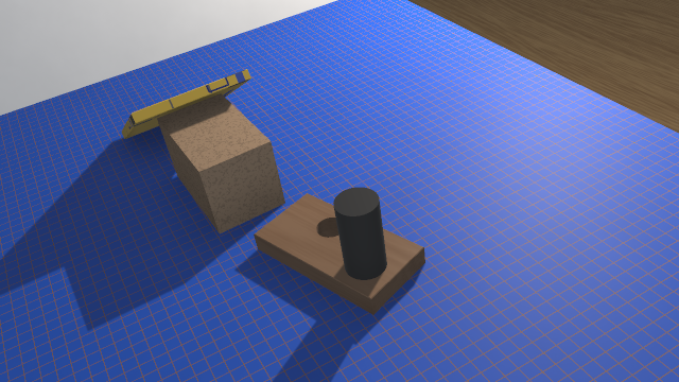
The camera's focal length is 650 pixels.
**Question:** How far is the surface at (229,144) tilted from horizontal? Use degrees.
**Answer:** 0°

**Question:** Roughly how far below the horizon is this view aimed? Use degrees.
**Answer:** 37°

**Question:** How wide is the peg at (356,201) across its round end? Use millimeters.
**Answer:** 28 mm

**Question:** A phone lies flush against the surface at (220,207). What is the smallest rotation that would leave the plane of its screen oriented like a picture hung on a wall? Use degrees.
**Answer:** 0°

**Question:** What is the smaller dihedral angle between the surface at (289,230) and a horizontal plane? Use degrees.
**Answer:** 0°

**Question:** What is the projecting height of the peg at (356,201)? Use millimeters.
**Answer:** 54 mm

